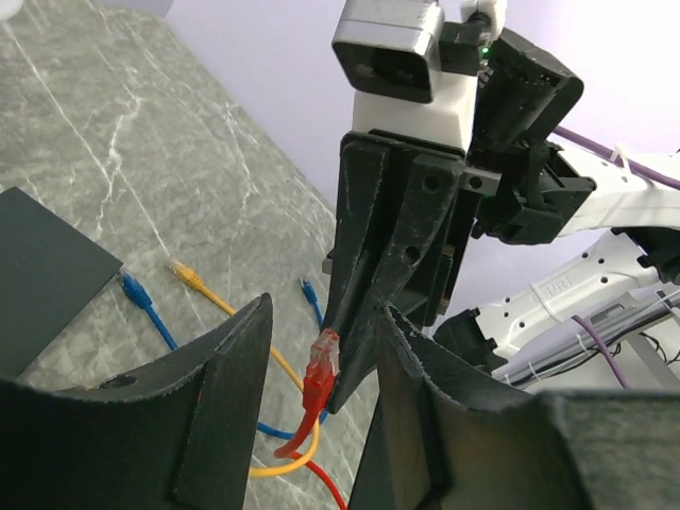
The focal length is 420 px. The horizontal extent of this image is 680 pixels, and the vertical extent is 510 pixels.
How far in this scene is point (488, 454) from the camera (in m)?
0.046

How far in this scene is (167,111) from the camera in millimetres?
594

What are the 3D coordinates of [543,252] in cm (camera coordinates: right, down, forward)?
(38.2, -1.0, 77.0)

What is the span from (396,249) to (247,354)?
0.321 ft

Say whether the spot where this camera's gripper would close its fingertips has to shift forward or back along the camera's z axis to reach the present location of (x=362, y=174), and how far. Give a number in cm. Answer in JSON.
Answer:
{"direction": "forward", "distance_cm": 4.4}

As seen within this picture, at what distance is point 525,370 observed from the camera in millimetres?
808

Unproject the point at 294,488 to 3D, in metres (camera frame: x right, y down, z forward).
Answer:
(-0.039, 0.208, 0.373)

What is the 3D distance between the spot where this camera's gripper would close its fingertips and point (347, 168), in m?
0.076

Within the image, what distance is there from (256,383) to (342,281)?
0.080m

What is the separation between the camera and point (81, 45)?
1.770 ft

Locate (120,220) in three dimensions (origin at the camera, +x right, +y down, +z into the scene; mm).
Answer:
(-218, -37, 414)

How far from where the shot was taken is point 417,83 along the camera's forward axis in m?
0.174

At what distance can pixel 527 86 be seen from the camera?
8.77 inches

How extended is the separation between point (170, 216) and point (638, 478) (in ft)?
1.613

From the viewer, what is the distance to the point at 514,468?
40 millimetres

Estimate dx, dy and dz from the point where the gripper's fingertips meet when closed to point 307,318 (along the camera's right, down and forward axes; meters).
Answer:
(-0.034, 0.060, 0.388)

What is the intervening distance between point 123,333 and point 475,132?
0.310 m

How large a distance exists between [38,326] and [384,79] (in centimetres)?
27.2

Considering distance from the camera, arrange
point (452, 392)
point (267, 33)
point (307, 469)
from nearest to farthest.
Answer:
point (452, 392), point (307, 469), point (267, 33)

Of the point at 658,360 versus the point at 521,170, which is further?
the point at 658,360

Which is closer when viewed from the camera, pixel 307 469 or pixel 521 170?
pixel 521 170

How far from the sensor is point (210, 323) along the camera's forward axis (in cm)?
41.8

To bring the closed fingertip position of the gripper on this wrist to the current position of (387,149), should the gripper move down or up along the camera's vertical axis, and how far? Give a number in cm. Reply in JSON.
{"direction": "up", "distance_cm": 6.8}

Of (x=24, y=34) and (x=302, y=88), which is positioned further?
(x=302, y=88)

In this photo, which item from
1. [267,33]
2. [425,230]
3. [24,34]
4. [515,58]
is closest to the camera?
[425,230]

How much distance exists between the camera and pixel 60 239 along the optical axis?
32.5 cm

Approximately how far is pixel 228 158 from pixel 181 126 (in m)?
0.080
